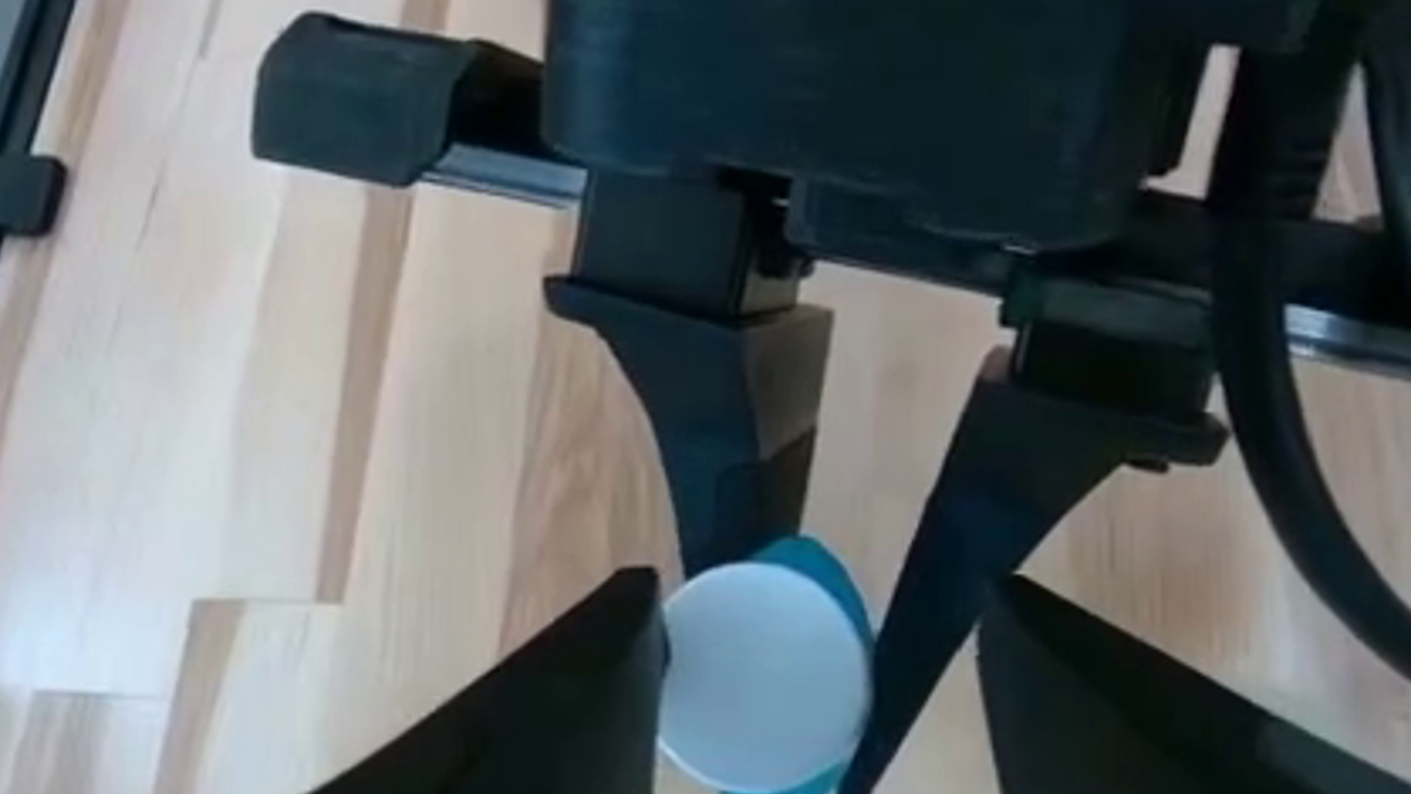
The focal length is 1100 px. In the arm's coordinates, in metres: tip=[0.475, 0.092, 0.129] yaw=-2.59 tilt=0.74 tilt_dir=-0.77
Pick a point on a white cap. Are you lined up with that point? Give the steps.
White cap: at (764, 680)
Going straight down, the gripper lands at: (823, 615)
Gap right in the image ≈ -0.006 m
Gap up in the image ≈ -0.006 m
Image right, in the arm's axes = (cos(yaw), sin(yaw)) = (cos(-2.59), sin(-2.59)) = (-0.852, -0.524)
Image up, in the arm's axes = (-sin(yaw), cos(yaw)) = (0.524, -0.852)
Move = gap right × image right + gap up × image up = -0.006 × (-0.852, -0.524) + (-0.006) × (0.524, -0.852) = (0.002, 0.008) m
New position = tip + move = (0.475, 0.092) + (0.002, 0.008) = (0.477, 0.100) m
Length of the move = √(0.002² + 0.008²) = 0.008 m
Lined up (within 0.02 m)? 0.008 < 0.02, so yes
